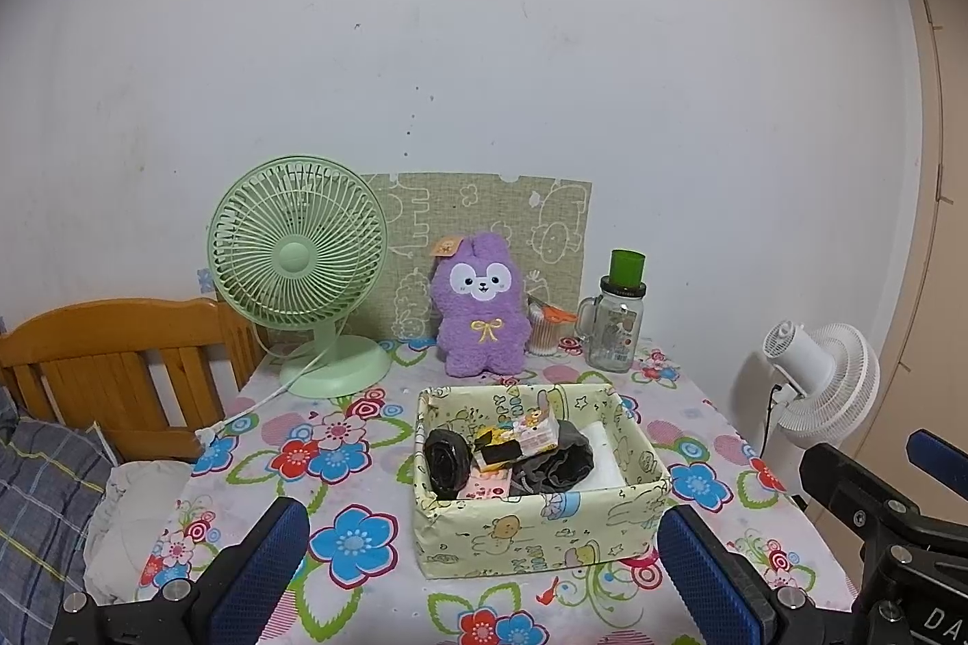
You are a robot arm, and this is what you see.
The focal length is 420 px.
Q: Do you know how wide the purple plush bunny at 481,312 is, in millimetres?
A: 140 mm.
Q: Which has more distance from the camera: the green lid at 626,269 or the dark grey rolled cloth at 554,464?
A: The green lid.
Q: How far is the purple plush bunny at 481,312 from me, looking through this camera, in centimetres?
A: 59.5 cm.
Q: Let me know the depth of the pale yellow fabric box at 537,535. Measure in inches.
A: 11.6 in.
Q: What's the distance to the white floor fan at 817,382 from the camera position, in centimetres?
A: 64.8 cm.
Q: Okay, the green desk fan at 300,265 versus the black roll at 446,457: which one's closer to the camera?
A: The black roll.
